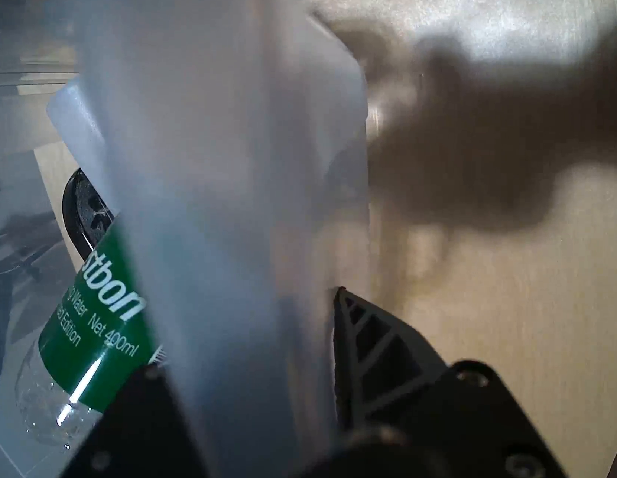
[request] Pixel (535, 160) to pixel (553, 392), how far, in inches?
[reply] 8.0 in
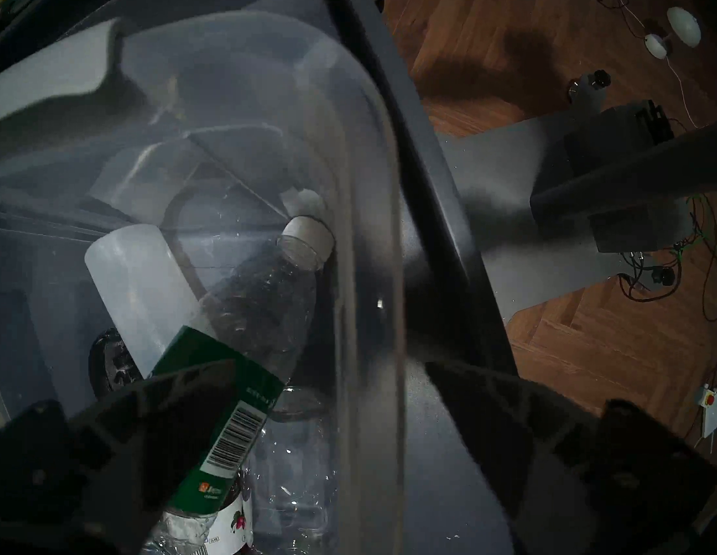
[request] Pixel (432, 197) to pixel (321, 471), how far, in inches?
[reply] 8.0 in
